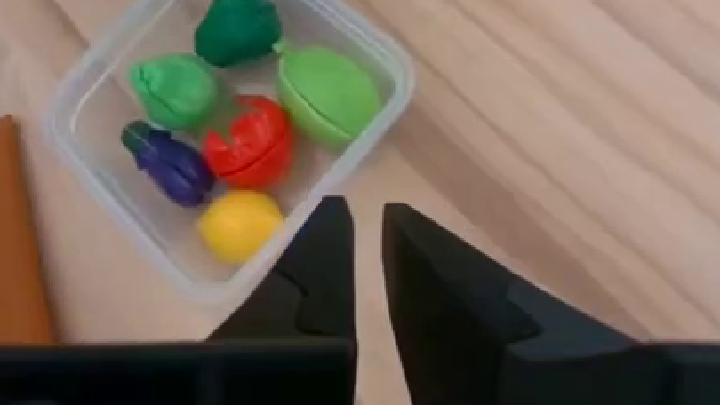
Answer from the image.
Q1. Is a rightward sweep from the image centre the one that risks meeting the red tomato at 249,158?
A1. No.

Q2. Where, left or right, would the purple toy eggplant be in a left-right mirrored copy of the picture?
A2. Right.

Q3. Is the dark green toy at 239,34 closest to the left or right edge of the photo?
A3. Left.

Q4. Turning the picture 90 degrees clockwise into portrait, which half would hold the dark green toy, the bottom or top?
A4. Top.

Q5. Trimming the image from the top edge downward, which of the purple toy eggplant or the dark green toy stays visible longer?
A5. The purple toy eggplant.

